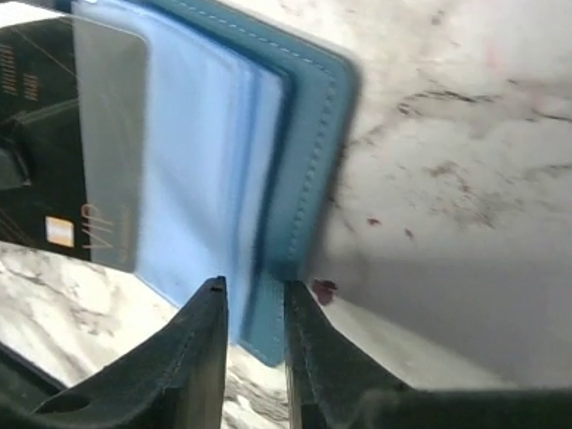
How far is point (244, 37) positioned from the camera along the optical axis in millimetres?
129

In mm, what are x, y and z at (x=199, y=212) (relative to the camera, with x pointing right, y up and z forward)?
(-24, 1, 158)

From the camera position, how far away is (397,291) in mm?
140

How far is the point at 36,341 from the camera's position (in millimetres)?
317

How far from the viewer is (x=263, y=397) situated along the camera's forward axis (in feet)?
0.656

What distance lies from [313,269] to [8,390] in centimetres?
33.3

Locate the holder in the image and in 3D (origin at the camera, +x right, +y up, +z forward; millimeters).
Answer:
(310,124), at (6, 20, 129)

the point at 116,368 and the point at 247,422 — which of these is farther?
the point at 247,422

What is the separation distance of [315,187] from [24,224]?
107mm

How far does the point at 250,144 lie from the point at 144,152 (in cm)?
3.8

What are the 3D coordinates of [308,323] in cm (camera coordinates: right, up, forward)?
(0.4, -2.2, 11.5)

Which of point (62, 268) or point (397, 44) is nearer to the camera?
point (397, 44)

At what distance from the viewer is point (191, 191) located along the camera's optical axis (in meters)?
0.156

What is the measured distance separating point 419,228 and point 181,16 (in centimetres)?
7.4

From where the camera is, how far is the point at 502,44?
100 mm

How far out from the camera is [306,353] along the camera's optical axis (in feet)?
0.325

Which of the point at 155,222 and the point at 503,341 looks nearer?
the point at 503,341

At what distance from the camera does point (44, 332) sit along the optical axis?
30.3 cm
